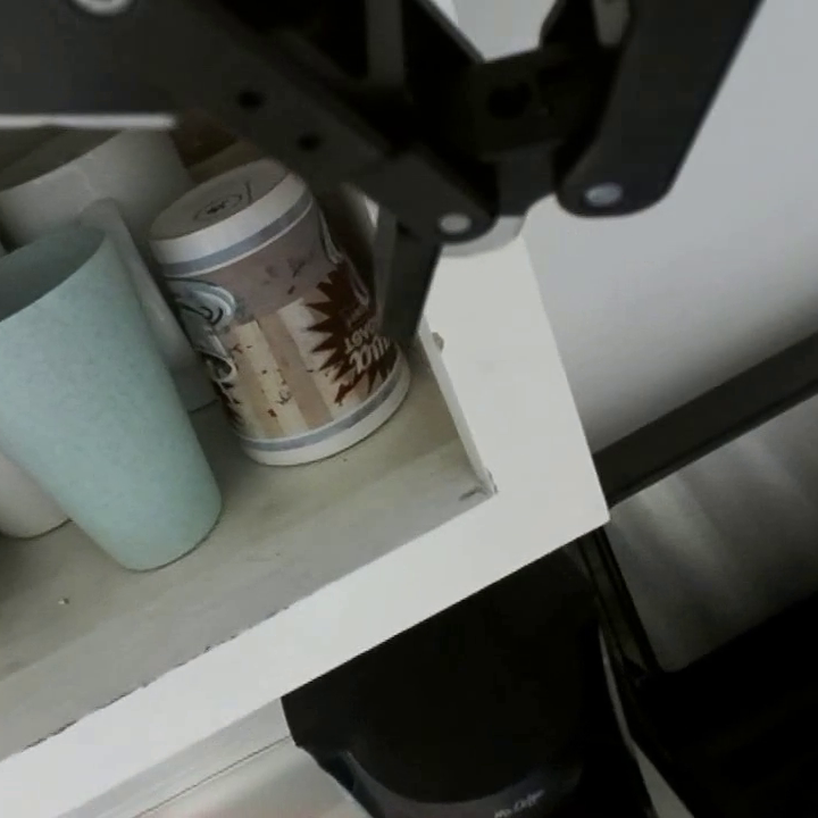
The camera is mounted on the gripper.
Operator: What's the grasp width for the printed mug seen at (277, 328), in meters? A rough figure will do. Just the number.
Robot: 0.08
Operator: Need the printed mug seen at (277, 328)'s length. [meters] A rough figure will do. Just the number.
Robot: 0.13
